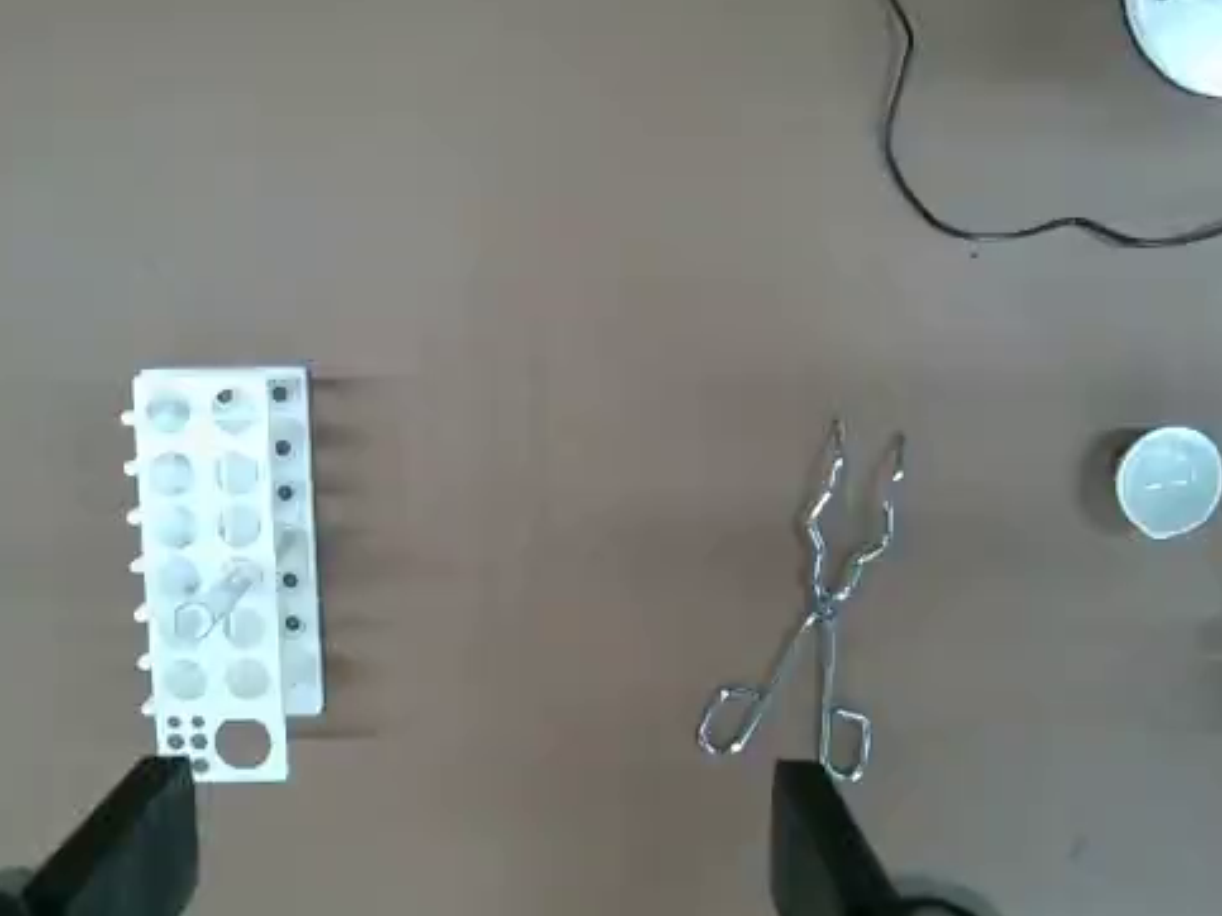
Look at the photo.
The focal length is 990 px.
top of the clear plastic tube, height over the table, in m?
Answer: 0.098 metres
